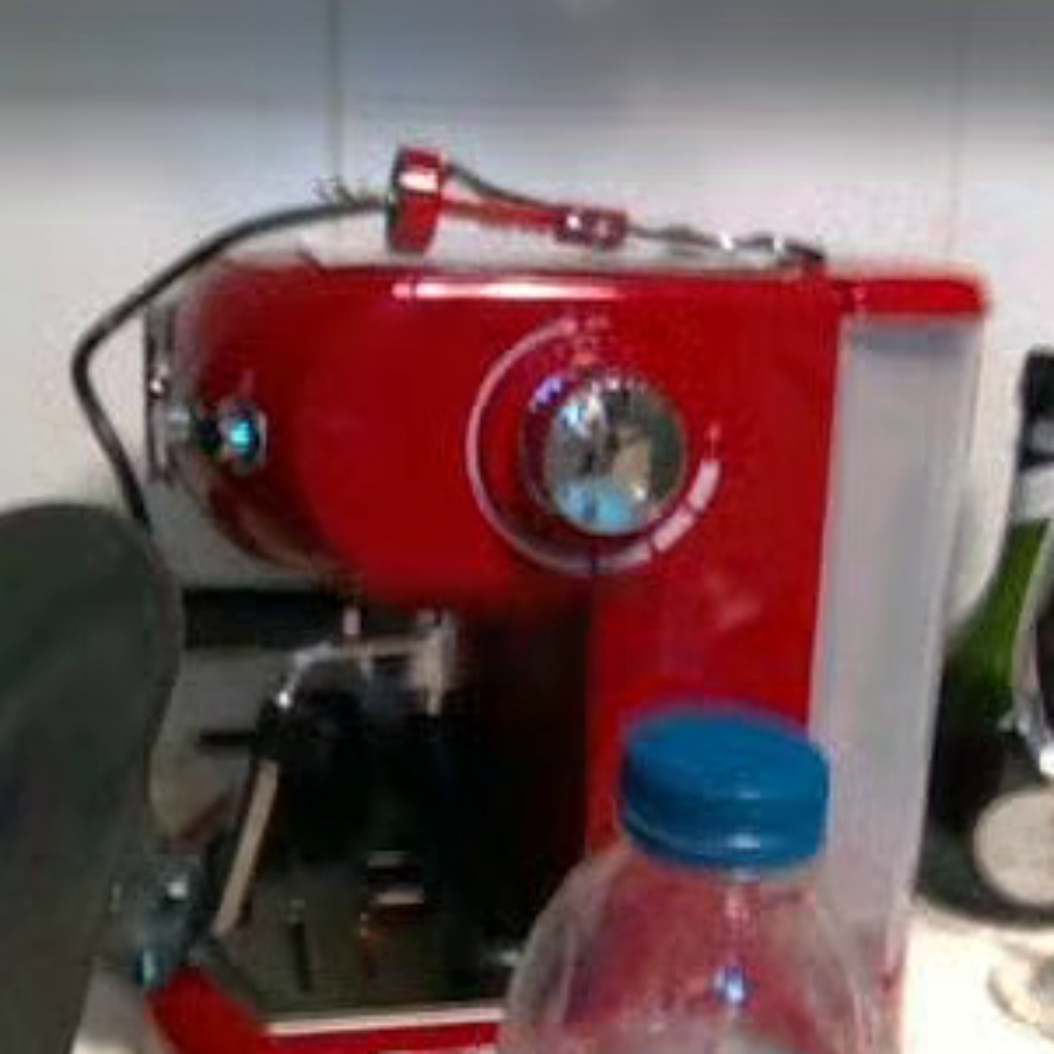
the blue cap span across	2.8 cm
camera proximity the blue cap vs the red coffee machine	The blue cap
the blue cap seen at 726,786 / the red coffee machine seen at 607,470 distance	20.1 cm
